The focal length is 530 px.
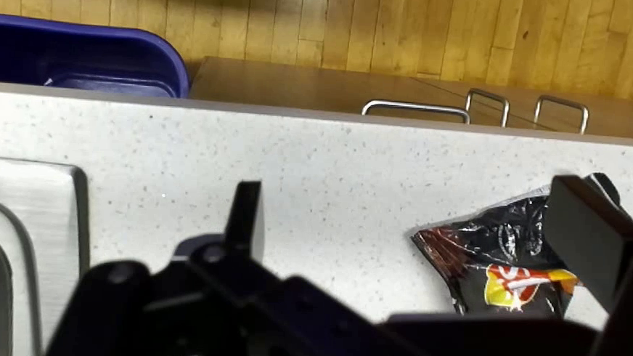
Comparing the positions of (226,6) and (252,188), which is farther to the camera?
(226,6)

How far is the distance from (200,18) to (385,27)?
0.424 m

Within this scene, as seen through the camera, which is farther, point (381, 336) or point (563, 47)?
point (563, 47)

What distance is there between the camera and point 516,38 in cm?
129.6

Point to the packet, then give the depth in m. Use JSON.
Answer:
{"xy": [493, 255], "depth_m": 0.372}

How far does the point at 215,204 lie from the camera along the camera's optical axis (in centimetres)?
35.7

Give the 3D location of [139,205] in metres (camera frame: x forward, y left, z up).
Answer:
(0.348, 0.116, -0.018)

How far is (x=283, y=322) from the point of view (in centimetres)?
8.9

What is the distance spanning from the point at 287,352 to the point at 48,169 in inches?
11.31

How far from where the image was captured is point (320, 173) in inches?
14.33

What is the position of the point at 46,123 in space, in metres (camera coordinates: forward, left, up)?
(0.322, 0.166, 0.033)

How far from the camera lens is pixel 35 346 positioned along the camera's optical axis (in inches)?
14.43

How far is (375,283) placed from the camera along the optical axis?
15.56 inches

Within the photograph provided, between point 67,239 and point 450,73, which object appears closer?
point 67,239

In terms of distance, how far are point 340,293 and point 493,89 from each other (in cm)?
99.0

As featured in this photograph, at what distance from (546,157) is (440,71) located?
3.073ft

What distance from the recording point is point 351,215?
0.377 m

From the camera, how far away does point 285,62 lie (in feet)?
3.976
